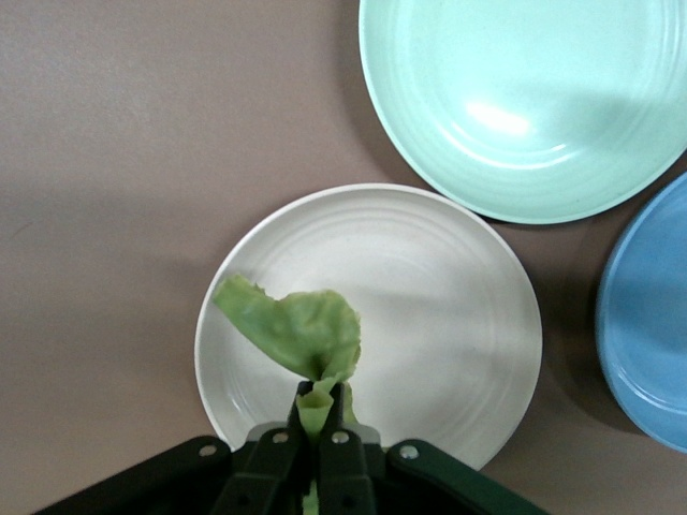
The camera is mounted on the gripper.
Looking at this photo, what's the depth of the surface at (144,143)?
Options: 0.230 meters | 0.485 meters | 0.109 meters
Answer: 0.230 meters
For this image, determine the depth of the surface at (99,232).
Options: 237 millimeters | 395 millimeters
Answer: 237 millimeters
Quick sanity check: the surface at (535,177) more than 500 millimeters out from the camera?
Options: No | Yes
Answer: No
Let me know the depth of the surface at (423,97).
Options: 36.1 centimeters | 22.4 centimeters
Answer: 22.4 centimeters
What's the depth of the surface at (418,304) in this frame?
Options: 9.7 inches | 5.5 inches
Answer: 9.7 inches
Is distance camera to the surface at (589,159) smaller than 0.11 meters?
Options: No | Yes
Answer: No
